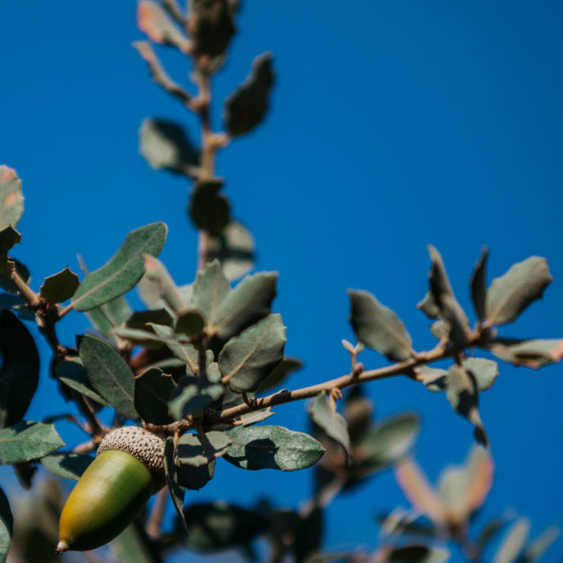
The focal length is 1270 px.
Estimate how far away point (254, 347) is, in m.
0.239
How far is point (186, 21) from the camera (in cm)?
35.8
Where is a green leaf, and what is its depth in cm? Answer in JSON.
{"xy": [11, 371], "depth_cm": 27.3}
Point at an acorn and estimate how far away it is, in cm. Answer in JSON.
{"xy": [112, 488], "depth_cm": 24.0}
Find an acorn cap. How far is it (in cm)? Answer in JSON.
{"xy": [140, 449], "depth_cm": 24.7}
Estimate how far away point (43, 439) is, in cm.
25.5
